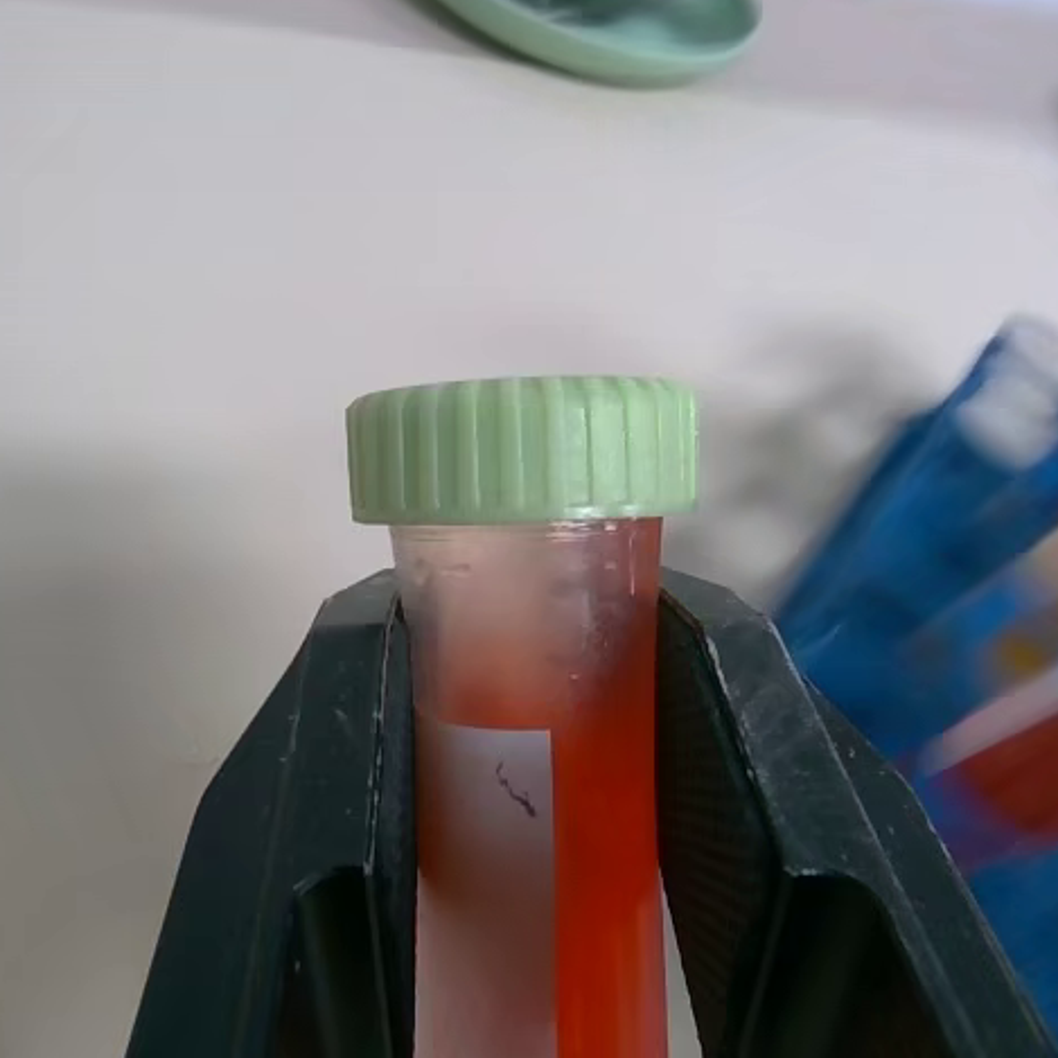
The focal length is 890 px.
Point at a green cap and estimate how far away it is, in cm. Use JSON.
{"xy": [506, 450], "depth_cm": 7.3}
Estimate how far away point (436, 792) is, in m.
0.08
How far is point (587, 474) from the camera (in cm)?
7.3
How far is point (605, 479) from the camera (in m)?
0.07
